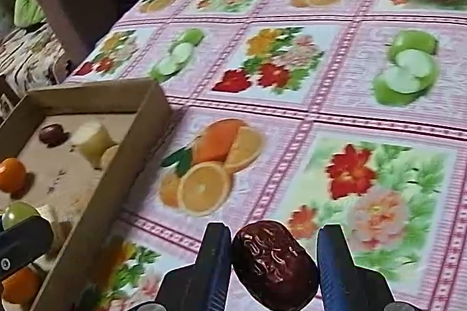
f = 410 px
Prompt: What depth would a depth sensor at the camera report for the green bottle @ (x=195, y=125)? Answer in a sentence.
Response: I don't see any green bottle in this image.

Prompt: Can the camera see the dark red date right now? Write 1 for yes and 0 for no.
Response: 1

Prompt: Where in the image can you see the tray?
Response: (x=121, y=165)

